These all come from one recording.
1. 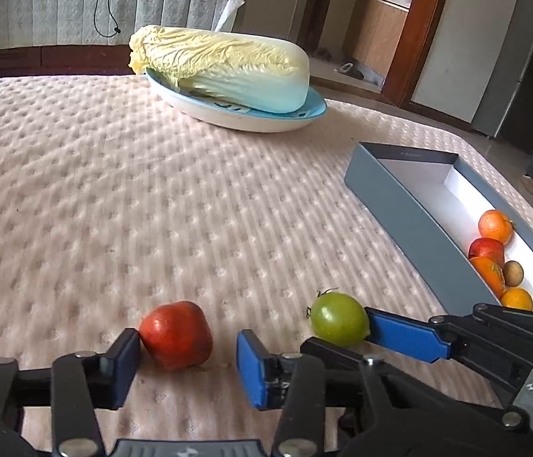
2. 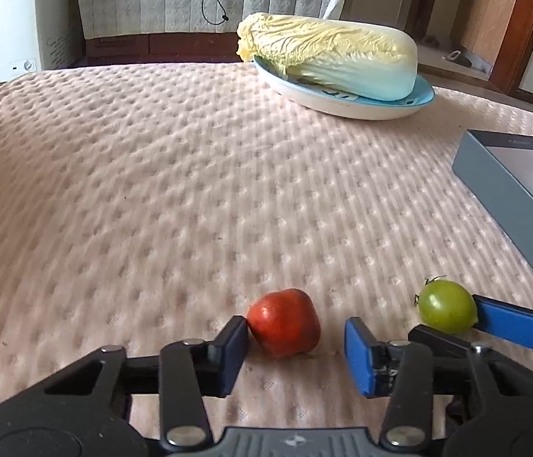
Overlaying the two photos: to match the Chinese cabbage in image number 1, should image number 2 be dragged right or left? left
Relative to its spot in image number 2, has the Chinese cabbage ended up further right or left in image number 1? left
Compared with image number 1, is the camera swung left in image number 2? yes
